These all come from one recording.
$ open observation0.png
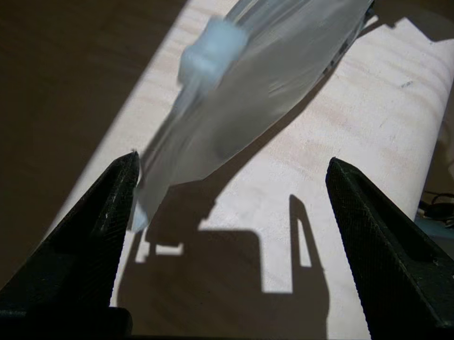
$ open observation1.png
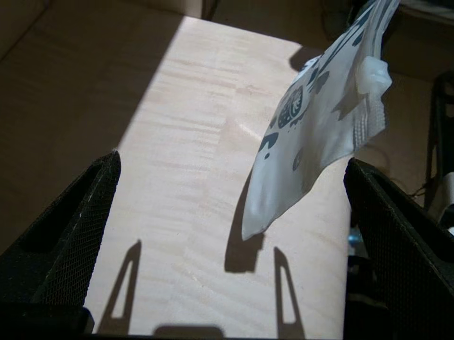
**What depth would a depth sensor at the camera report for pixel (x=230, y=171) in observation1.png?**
264 mm

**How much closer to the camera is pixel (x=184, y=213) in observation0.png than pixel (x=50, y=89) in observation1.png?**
93 mm

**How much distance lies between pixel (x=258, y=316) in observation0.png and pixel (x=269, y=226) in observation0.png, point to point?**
52 mm

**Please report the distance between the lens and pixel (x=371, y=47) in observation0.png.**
231 mm

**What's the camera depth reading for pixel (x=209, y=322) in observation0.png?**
173 mm

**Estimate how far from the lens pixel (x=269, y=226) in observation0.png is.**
190 mm

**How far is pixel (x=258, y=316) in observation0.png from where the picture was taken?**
175 mm

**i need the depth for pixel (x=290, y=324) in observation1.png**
213 mm

